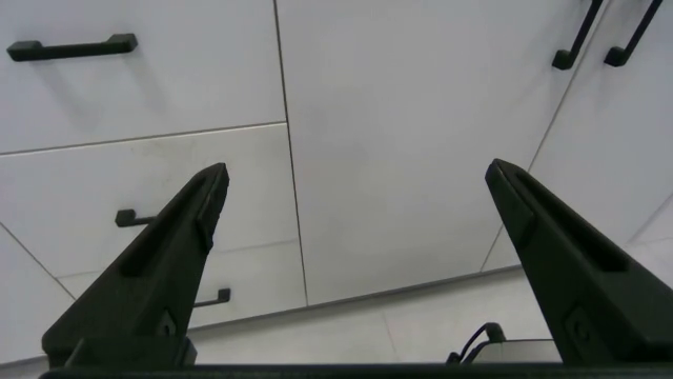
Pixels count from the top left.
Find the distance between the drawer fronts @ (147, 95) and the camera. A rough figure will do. 37 cm
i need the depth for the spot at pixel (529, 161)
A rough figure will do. 56 cm
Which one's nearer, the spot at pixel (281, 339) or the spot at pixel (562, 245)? the spot at pixel (562, 245)
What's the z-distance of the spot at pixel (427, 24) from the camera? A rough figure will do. 38 cm
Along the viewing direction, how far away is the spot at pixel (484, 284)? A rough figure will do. 87 cm
